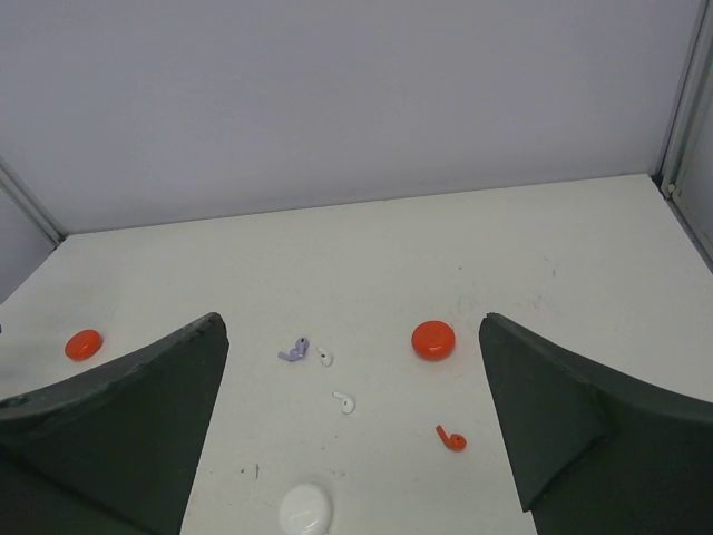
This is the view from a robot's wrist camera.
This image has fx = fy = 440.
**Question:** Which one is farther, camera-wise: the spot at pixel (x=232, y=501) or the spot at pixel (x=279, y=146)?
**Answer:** spot at pixel (x=279, y=146)

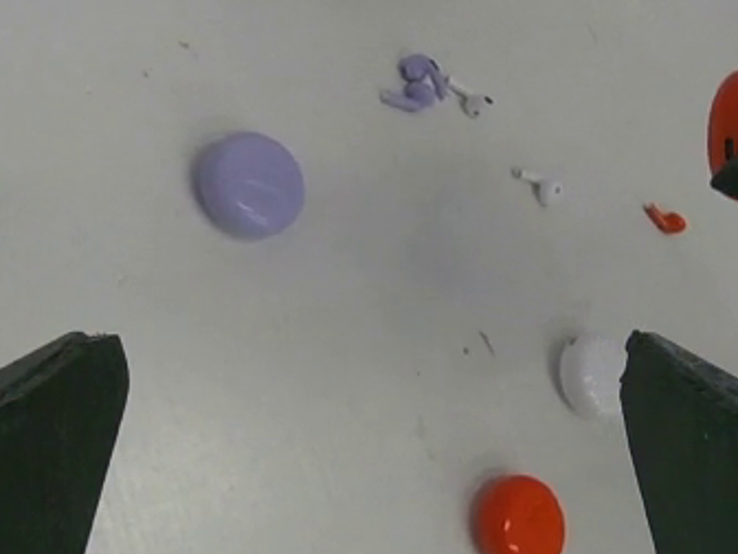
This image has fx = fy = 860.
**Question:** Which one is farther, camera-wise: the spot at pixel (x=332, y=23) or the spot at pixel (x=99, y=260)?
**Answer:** spot at pixel (x=332, y=23)

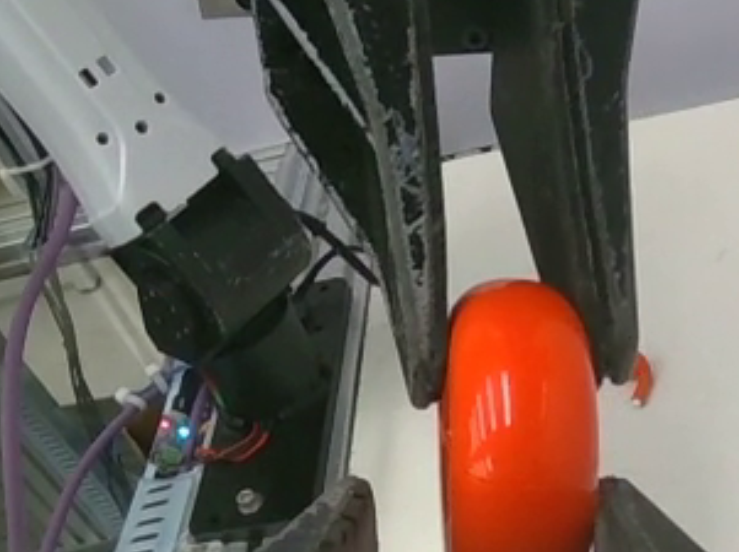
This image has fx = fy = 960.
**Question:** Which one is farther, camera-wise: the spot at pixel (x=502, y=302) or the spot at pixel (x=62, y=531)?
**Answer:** spot at pixel (x=62, y=531)

